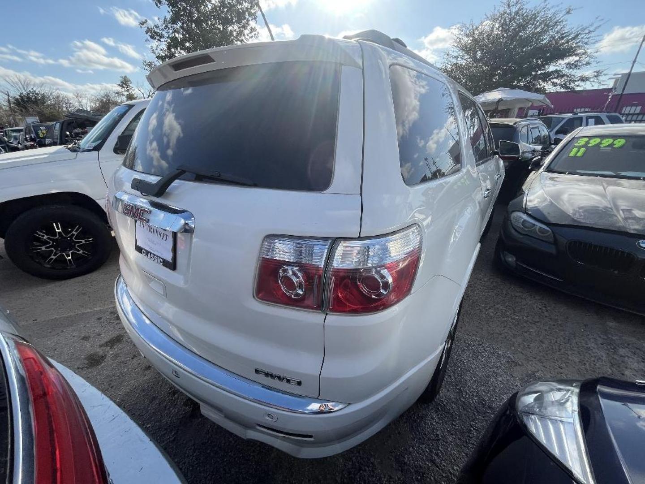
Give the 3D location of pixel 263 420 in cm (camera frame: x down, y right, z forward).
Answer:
(68, -23, 116)

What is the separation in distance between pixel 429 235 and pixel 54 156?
4024 mm

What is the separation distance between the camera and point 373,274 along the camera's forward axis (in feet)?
3.35

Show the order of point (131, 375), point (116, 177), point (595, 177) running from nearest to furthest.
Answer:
point (116, 177)
point (131, 375)
point (595, 177)

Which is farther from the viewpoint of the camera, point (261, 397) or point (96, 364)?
point (96, 364)

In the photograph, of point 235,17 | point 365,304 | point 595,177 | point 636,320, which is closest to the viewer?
point 365,304

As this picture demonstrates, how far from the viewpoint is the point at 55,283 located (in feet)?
11.3

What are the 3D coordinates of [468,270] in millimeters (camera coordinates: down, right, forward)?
(180, 942, 1951)

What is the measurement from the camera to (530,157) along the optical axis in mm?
5926

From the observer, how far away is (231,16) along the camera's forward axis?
14.9 meters

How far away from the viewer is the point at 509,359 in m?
2.30

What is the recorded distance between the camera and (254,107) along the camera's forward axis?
1.31m

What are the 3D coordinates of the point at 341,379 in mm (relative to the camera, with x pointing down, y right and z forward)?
(486, 66, 1072)

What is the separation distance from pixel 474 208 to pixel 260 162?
1.54 meters

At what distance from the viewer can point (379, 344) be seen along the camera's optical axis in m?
1.09

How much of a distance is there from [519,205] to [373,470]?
3019 mm

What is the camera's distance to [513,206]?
3355mm

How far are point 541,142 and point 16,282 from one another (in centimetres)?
1032

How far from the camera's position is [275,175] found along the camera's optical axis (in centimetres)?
113

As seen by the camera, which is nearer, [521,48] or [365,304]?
[365,304]

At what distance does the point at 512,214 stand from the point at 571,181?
901 millimetres

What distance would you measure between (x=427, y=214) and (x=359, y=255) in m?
0.41

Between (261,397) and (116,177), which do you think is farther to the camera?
(116,177)
